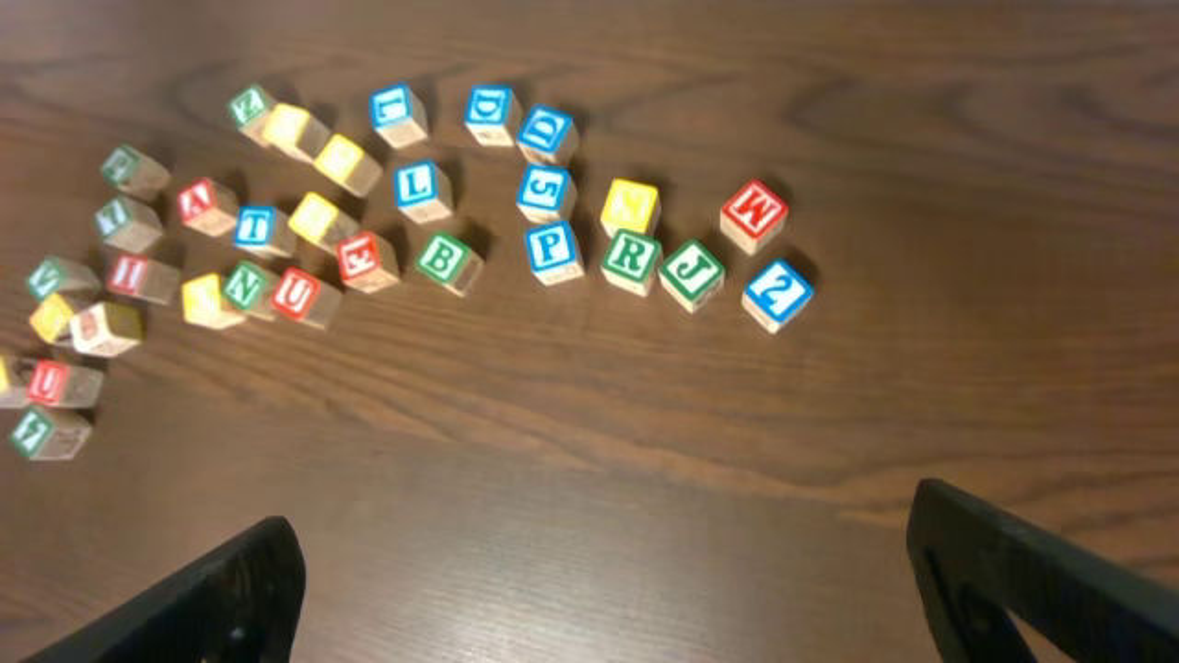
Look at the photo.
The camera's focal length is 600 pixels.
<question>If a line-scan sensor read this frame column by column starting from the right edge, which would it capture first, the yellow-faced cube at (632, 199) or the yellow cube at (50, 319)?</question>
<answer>The yellow-faced cube.</answer>
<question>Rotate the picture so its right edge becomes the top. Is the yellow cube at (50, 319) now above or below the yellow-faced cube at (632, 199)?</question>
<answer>Below.</answer>
